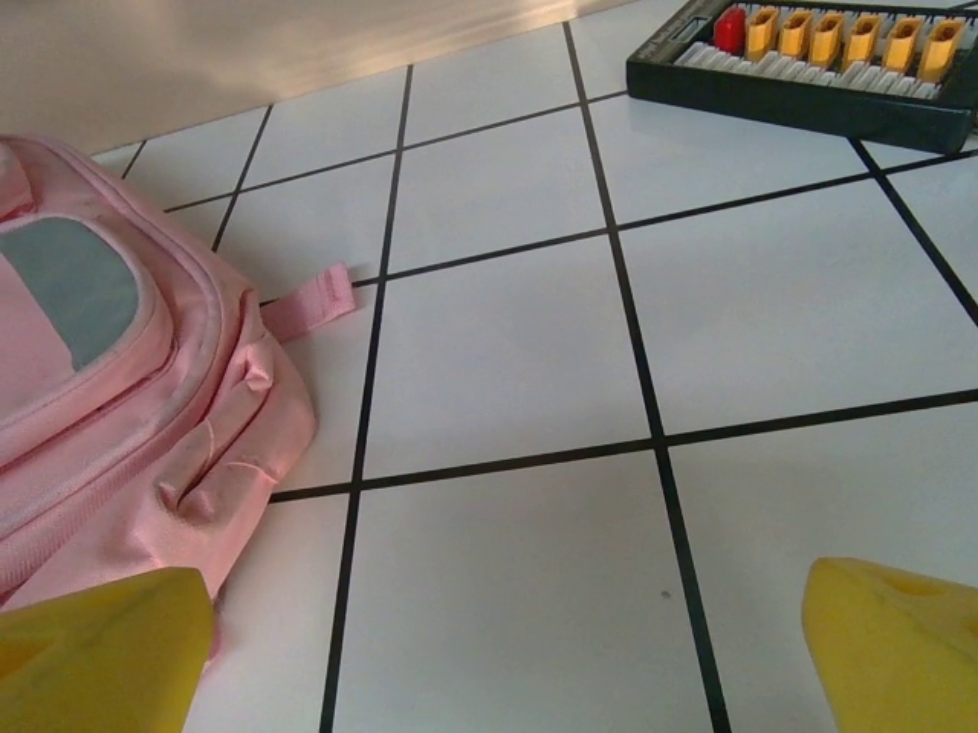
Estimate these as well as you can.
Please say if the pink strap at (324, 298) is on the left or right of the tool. Left.
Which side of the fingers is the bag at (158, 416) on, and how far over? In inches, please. Left by 3.9 in.
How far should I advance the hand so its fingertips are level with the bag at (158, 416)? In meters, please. Approximately 0.085 m.
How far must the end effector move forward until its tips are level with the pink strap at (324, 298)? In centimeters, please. Approximately 17.3 cm.
